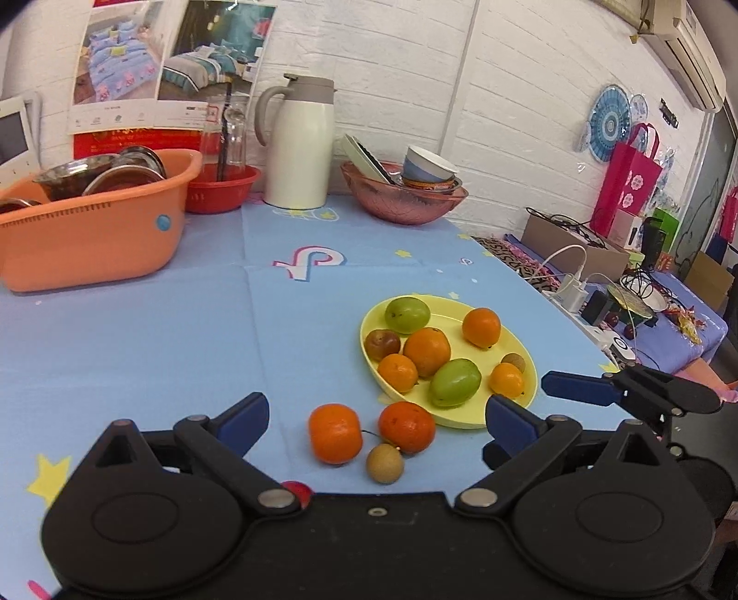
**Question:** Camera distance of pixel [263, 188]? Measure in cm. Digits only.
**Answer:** 66.3

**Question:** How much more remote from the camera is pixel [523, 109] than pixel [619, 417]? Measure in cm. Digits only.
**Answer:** 45.0

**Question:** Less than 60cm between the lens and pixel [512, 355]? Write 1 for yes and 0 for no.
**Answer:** 1

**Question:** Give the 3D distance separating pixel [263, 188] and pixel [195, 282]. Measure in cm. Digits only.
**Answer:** 38.8

